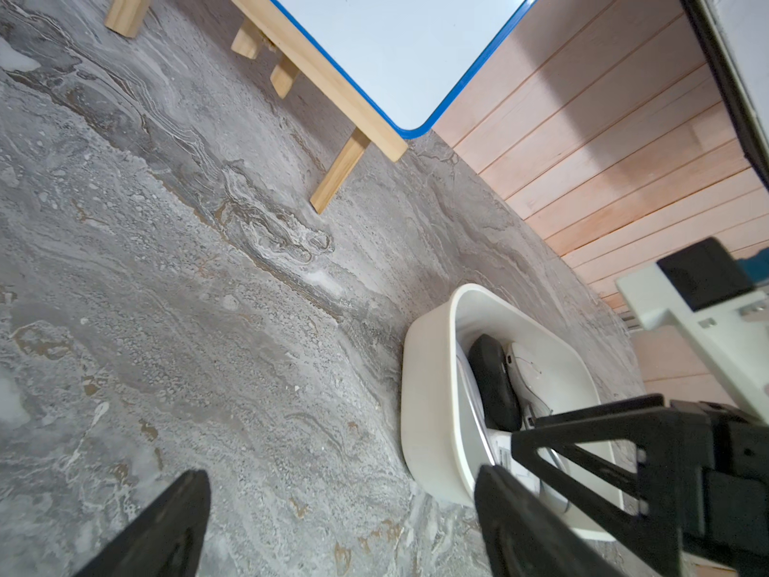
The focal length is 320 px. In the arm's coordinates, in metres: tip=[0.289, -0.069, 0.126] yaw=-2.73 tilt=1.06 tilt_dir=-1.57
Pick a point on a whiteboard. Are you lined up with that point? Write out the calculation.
Whiteboard: at (404, 46)
Where the gripper would land, going straight down: (225, 473)
Gap right in the image ≈ 0.042 m
Gap up in the image ≈ 0.231 m
Image right, in the arm's axes = (cos(yaw), sin(yaw)) = (cos(-2.73), sin(-2.73)) = (-0.916, -0.400)
Image up, in the arm's axes = (-sin(yaw), cos(yaw)) = (0.400, -0.916)
Move = gap right × image right + gap up × image up = 0.042 × (-0.916, -0.400) + 0.231 × (0.400, -0.916) = (0.054, -0.228) m
New position = tip + move = (0.289, -0.069) + (0.054, -0.228) = (0.343, -0.297) m
Distance to move = √(0.054² + (-0.228)²) = 0.234 m
Lined up (within 0.02 m)? 0.234 ≥ 0.02, so no
